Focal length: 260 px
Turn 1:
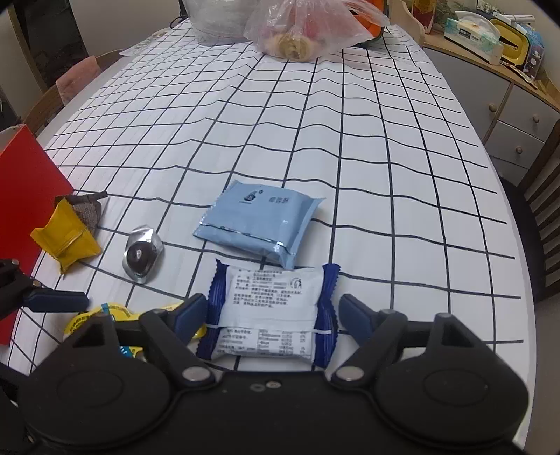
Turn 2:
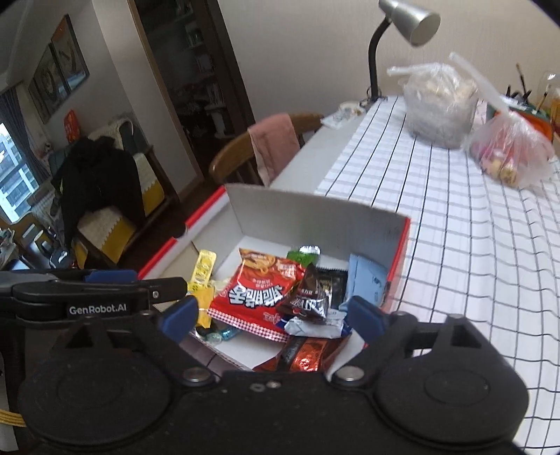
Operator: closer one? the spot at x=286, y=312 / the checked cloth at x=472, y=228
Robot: The spot at x=286, y=312.
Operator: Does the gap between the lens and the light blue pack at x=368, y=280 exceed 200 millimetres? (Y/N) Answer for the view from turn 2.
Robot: Y.
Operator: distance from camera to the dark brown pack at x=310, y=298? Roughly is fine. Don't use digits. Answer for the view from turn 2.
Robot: Two hundred fifty-nine millimetres.
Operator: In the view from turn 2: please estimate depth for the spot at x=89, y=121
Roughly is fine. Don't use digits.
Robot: One thousand eight hundred forty-five millimetres.
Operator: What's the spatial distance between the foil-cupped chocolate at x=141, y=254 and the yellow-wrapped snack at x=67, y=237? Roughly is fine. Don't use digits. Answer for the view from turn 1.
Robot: Seventy-five millimetres.
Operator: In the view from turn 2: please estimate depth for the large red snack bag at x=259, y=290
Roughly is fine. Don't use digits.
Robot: Three hundred four millimetres.
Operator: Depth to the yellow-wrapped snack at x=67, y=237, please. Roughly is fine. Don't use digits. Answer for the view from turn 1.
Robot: One hundred sixty-seven millimetres.
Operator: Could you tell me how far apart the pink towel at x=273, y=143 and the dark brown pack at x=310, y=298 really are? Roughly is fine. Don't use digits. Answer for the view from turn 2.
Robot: Six hundred fifty-seven millimetres.
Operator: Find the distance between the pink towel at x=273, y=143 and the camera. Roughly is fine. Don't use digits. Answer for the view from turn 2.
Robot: Eight hundred three millimetres.
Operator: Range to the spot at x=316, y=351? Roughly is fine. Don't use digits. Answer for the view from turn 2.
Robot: Two hundred thirty-eight millimetres.
